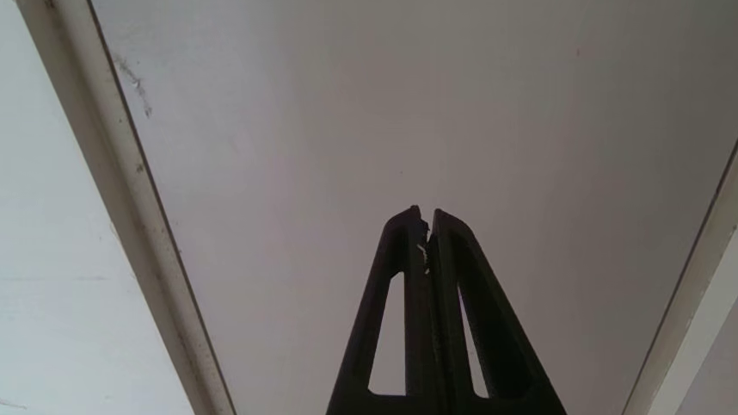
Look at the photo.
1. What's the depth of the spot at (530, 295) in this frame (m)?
0.574 m
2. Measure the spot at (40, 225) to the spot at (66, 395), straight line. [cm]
27.3 cm
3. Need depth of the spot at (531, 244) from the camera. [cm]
53.4 cm
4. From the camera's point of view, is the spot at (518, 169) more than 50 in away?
No
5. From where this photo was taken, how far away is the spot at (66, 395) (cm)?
66.2 cm
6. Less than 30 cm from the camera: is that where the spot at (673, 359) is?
No
